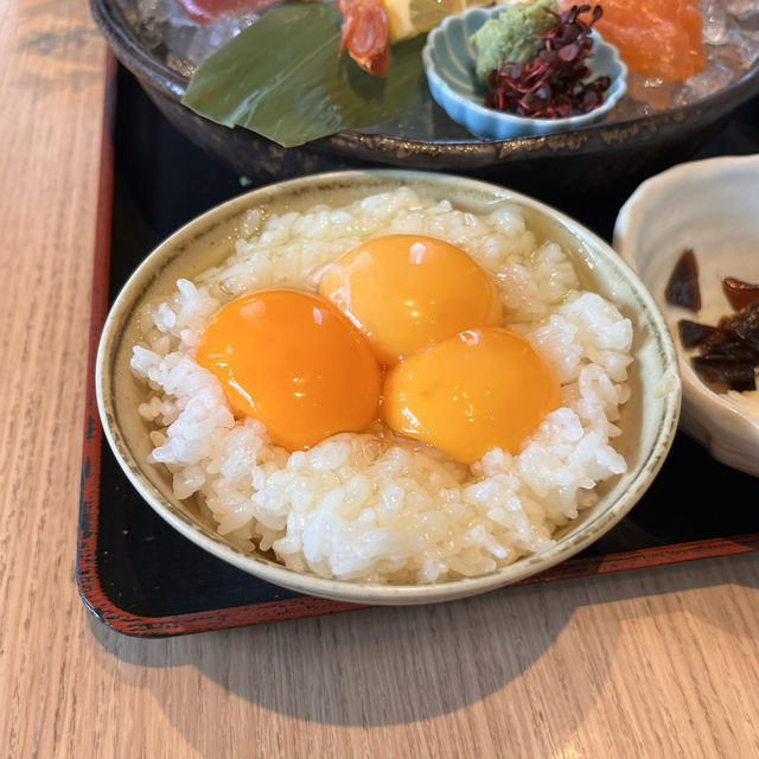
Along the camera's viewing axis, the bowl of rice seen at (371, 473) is 0.195m out.
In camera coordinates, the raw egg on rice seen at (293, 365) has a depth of 0.202m.
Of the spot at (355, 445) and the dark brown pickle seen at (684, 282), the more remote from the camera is the dark brown pickle seen at (684, 282).
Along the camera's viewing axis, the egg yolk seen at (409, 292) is 0.212m out.
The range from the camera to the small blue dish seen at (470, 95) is 0.271m.
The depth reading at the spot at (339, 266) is 0.220m.
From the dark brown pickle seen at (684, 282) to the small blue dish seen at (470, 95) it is 0.079m.
